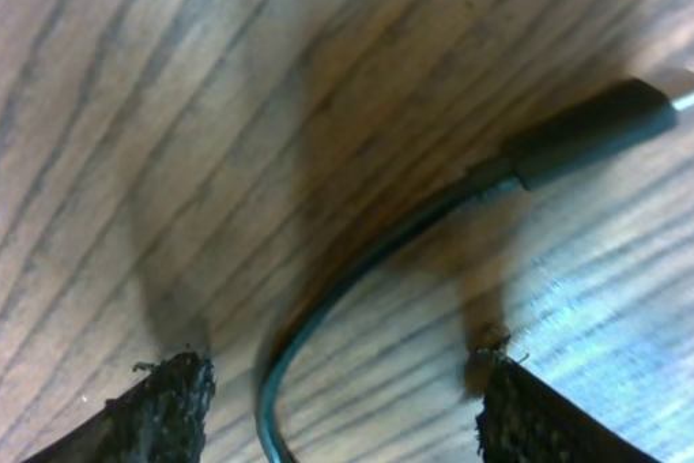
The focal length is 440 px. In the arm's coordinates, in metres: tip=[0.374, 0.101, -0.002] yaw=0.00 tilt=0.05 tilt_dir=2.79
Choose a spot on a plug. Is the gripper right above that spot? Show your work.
Plug: pixel (602, 116)
Where the gripper would land: (352, 361)
Offset right in the image ≈ 0.041 m
Offset up in the image ≈ 0.056 m
Image right, in the arm's axes = (cos(yaw), sin(yaw)) = (cos(0.00), sin(0.00)) = (1.000, 0.000)
Image up, in the arm's axes = (-sin(yaw), cos(yaw)) = (0.000, 1.000)
Move = offset right · image right + offset up · image up = 0.041 · (1.000, 0.000) + 0.056 · (0.000, 1.000) = (0.041, 0.056) m
New position = tip + move = (0.374, 0.101) + (0.041, 0.056) = (0.415, 0.157) m
Distance to move = √(0.041² + 0.056²) = 0.069 m
Lined up (within 0.02 m)? 0.069 ≥ 0.02, so no
